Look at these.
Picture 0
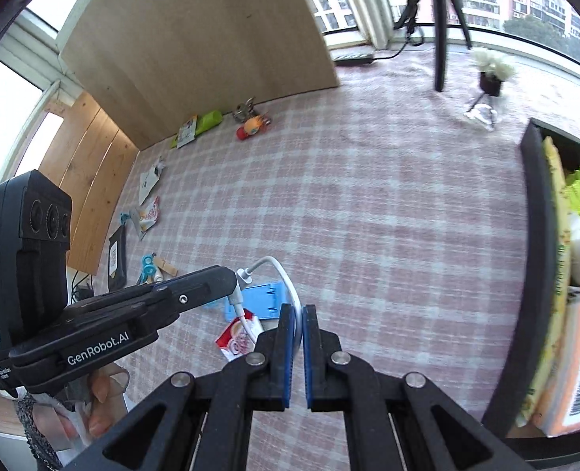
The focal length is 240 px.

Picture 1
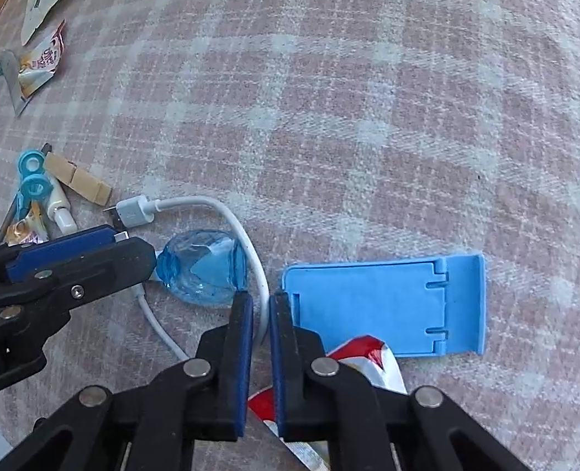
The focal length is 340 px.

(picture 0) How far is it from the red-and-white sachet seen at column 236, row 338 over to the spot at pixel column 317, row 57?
379 millimeters
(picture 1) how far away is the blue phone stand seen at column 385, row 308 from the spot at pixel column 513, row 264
54 millimeters
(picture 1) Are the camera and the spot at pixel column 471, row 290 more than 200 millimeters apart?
no
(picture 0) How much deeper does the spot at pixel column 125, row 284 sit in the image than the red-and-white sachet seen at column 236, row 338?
151 millimeters
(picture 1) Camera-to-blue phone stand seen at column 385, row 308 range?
120 millimeters
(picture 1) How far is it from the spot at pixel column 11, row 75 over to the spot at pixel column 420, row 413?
356 millimeters
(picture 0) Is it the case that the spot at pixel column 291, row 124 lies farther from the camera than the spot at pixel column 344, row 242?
yes
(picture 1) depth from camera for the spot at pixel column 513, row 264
112 millimeters
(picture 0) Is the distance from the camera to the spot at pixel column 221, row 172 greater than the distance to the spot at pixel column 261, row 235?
yes
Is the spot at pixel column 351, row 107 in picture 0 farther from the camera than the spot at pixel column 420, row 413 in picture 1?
yes
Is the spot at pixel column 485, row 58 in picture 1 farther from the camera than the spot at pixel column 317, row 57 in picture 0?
no
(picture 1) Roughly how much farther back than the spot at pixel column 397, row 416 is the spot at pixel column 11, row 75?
129 millimeters
